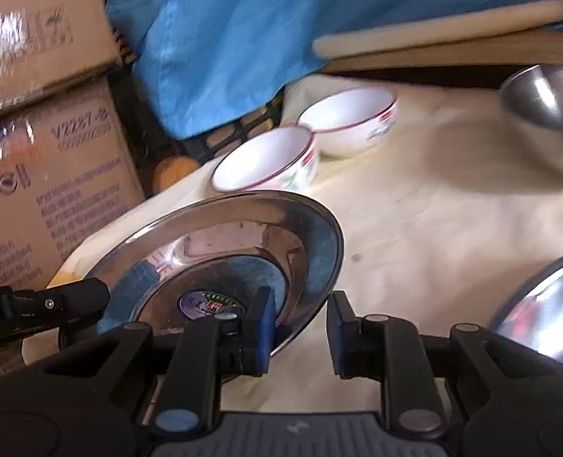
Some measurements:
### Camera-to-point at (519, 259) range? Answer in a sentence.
The depth is 18.6 centimetres.

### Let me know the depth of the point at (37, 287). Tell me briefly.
29.0 centimetres, roughly.

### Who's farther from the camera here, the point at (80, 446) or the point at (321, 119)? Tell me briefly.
Looks like the point at (321, 119).

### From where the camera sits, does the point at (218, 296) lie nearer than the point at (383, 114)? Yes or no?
yes

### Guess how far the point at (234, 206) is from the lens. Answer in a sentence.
The point at (234, 206) sits about 22.1 centimetres away.

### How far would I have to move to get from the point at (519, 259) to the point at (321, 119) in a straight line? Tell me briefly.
Around 22.9 centimetres.

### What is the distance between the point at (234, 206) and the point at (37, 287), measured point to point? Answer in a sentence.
That's roughly 19.5 centimetres.

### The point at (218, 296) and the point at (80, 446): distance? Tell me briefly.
Just about 15.2 centimetres.

